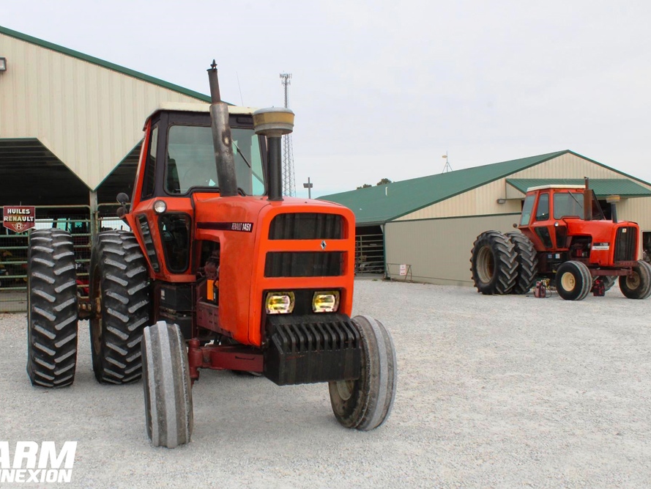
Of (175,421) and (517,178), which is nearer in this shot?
(175,421)

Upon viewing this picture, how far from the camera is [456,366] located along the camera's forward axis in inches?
276

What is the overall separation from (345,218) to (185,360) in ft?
4.51

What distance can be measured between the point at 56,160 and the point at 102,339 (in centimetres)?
1183

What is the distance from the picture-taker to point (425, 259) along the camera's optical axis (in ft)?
67.0

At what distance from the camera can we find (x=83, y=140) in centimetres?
1243

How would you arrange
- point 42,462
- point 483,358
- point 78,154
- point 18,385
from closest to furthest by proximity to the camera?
point 42,462 → point 18,385 → point 483,358 → point 78,154

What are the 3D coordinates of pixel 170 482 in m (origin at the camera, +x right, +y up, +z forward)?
(-0.87, -1.33, 3.76)

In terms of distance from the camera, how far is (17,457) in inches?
166

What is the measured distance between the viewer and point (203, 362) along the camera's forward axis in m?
4.56

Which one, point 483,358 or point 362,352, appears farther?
point 483,358

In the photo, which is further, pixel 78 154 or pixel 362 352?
pixel 78 154

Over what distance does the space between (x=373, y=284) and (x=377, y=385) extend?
610 inches

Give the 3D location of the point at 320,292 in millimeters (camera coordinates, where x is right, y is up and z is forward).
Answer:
(-34, -313, 4441)

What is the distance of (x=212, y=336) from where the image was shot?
5.22 metres

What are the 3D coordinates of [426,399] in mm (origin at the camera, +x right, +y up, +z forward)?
(843, -1295, 5648)

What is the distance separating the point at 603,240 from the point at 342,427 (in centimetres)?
1023

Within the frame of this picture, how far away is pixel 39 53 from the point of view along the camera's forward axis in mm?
11961

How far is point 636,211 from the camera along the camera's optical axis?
997 inches

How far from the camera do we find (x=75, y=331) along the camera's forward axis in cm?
574

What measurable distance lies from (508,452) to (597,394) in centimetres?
191

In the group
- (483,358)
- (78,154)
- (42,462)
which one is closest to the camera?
(42,462)

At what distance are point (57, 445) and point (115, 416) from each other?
2.16ft
